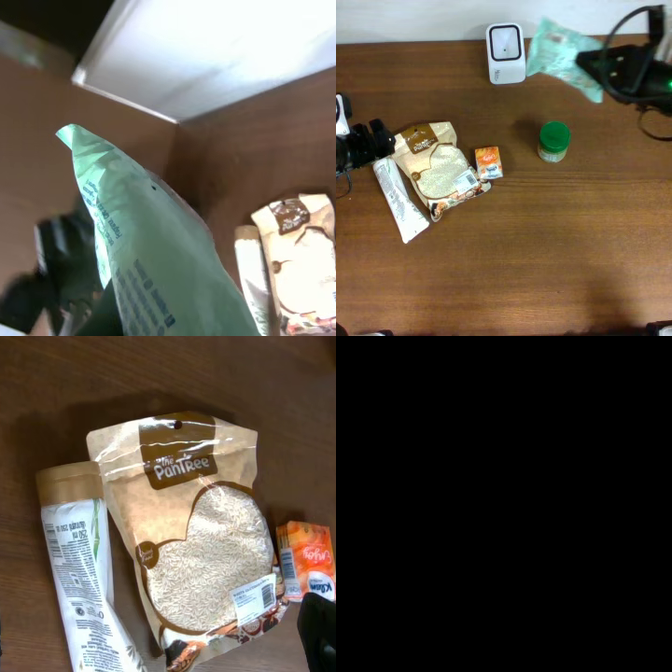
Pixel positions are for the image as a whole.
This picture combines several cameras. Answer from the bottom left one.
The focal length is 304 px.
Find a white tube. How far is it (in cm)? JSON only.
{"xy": [80, 588], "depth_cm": 21.9}
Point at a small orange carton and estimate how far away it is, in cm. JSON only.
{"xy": [307, 560], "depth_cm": 29.3}
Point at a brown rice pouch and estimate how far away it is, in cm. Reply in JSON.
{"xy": [197, 551], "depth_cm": 27.5}
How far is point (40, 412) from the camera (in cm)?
25.2
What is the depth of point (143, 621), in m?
0.278
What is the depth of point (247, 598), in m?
0.284
